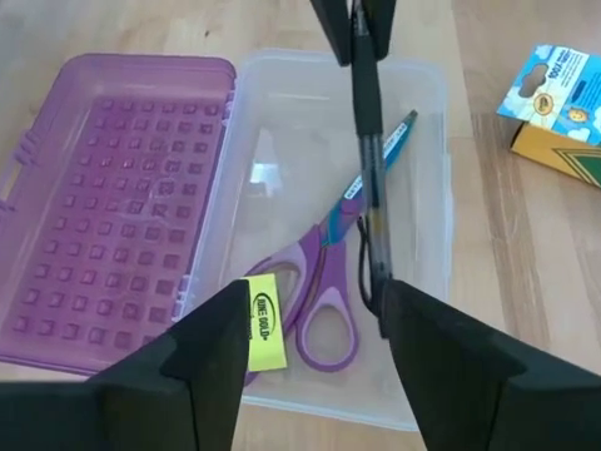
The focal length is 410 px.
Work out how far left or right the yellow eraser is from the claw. Looks like 1.8 centimeters to the left.
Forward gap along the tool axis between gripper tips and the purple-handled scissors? Around 11.8 centimeters to go.
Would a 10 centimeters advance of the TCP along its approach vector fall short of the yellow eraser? No.
